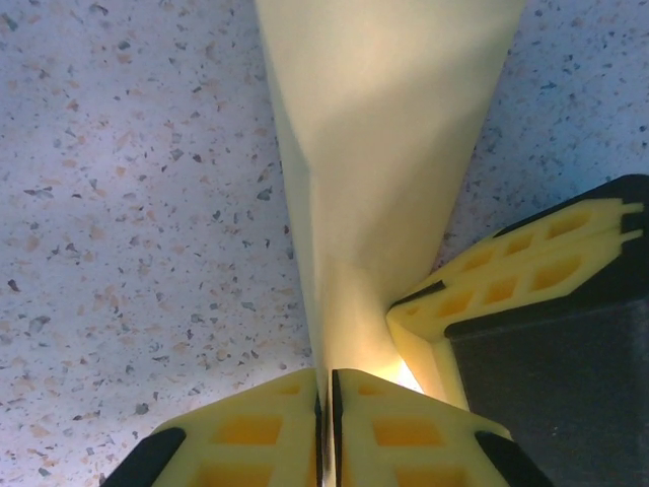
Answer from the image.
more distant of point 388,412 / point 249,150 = point 249,150
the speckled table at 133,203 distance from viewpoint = 10.9 cm
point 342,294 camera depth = 11.1 cm
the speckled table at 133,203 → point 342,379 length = 7.4 cm
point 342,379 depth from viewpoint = 8.0 cm
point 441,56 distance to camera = 11.5 cm
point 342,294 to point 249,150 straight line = 4.9 cm
